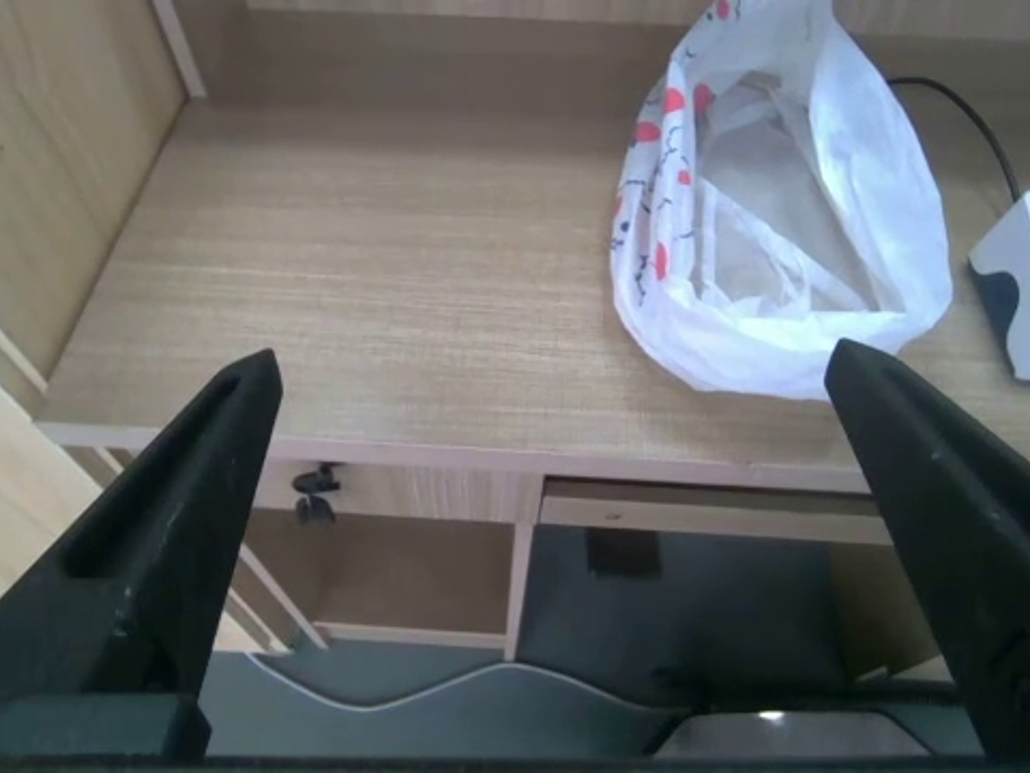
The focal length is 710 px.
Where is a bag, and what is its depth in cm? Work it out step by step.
Location: (777, 248)
Edges: (619, 199), (938, 199)
Apparent size = 938 - 619 = 319 px
Actual size ≈ 20.4 cm
Distance = focal length · actual size / apparent size = 710 · 20.4 / 319 = 45.4 cm
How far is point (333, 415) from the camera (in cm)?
43.2
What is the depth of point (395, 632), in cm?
96.4
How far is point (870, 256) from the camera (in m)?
0.440
